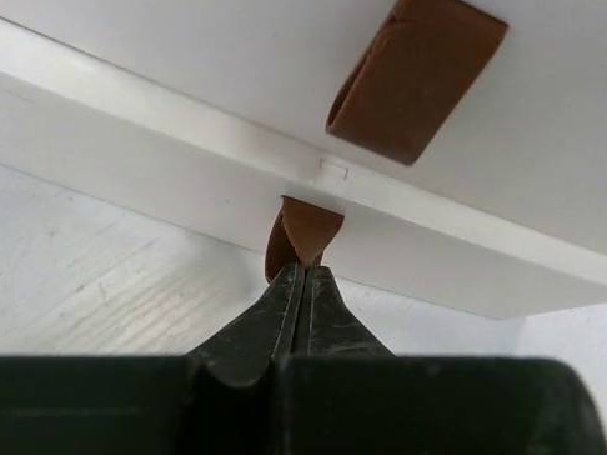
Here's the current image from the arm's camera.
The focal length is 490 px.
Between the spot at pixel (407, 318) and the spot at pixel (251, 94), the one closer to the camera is the spot at pixel (251, 94).
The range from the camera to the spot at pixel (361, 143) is 10.5 centimeters.
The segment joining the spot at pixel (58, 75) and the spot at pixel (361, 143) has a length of 7.5 centimeters.
